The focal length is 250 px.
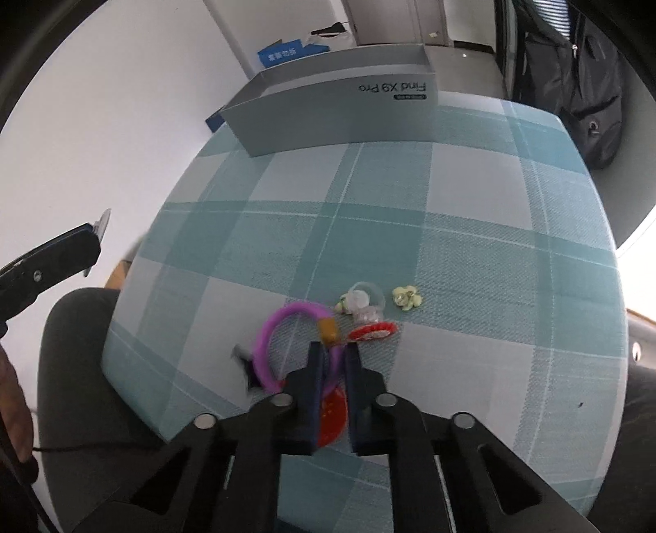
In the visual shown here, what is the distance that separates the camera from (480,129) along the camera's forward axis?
0.163 meters

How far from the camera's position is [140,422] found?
0.138 metres

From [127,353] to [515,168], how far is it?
364 millimetres

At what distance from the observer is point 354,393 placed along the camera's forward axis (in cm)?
8.4

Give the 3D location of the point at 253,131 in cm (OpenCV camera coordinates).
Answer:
(-7.5, -13.8, 19.0)

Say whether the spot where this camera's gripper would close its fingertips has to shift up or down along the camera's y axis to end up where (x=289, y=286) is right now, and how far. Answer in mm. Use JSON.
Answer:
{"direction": "up", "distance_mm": 35}

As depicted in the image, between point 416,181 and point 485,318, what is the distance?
102 mm

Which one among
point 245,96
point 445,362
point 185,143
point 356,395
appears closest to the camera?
point 356,395

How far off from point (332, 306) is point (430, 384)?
67 mm

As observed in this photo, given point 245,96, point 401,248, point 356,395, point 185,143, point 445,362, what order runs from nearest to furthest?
point 356,395, point 445,362, point 401,248, point 245,96, point 185,143

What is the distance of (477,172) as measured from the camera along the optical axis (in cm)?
14.8

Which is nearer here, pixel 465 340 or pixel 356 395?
pixel 356 395

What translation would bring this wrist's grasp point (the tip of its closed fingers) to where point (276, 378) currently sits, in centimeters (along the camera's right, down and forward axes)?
(-3.4, 1.6, 0.3)

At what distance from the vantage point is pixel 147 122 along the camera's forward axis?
22.85 inches

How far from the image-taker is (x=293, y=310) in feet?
0.462

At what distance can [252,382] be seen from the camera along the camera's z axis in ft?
0.431

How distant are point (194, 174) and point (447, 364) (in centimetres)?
31.2

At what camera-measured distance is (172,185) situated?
0.791 meters

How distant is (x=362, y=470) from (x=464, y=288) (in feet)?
0.355

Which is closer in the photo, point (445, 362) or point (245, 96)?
point (445, 362)

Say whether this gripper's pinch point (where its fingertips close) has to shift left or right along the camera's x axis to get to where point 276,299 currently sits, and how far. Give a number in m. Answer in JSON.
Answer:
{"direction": "left", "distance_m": 0.037}

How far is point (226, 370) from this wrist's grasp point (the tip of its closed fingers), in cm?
7.2

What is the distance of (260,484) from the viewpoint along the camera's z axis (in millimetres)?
44

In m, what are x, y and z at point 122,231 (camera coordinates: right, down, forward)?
(-0.767, -0.191, 0.652)

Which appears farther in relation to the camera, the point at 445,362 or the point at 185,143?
the point at 185,143

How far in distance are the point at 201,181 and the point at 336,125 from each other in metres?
0.161

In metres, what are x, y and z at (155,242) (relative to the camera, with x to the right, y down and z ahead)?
(-0.192, -0.045, 0.216)
